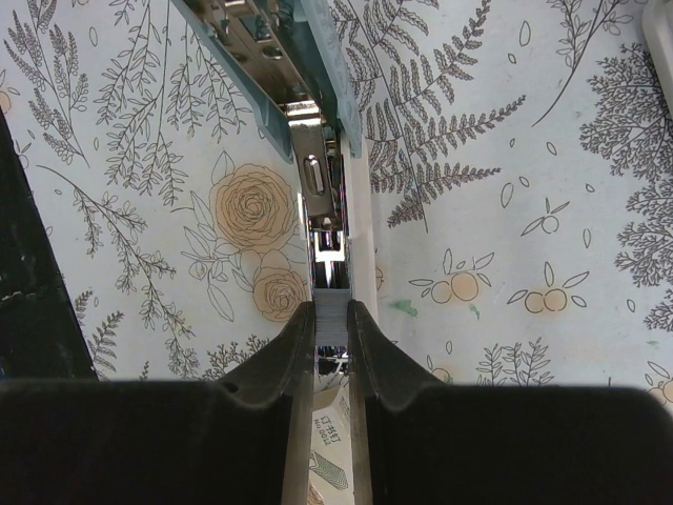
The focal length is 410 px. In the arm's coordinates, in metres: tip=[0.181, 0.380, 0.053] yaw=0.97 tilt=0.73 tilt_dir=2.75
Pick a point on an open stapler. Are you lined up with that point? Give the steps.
Open stapler: pixel (276, 63)
Going straight down, the gripper lands at: (335, 306)
Offset right in the picture ≈ -0.006 m
Offset up in the picture ≈ 0.072 m
Picture right, in the arm's axes = (cos(yaw), sin(yaw)) = (cos(0.97), sin(0.97)) = (0.565, 0.825)
Picture up, in the arm's axes = (-sin(yaw), cos(yaw)) = (-0.825, 0.565)
Move = offset right * picture right + offset up * picture up = -0.006 * (0.565, 0.825) + 0.072 * (-0.825, 0.565) = (-0.063, 0.036) m
Goal = tip + move = (0.181, 0.380) + (-0.063, 0.036) = (0.118, 0.416) m
Distance to move = sqrt((-0.063)^2 + 0.036^2) = 0.073 m
Lined up (within 0.02 m)? 0.073 >= 0.02, so no
